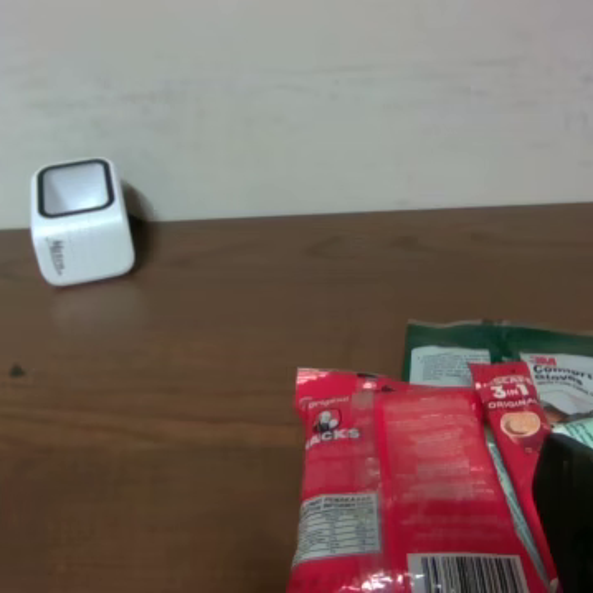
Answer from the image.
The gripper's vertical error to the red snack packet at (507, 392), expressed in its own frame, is 9.2 centimetres down.
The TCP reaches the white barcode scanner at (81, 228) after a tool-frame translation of 15.8 centimetres left, 7.6 centimetres down and 38.9 centimetres forward.
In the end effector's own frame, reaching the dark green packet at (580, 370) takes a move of 20.2 centimetres right, 11.0 centimetres down and 21.2 centimetres forward.
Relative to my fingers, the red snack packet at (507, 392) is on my right.
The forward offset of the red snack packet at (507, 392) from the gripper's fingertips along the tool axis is 16.2 centimetres.
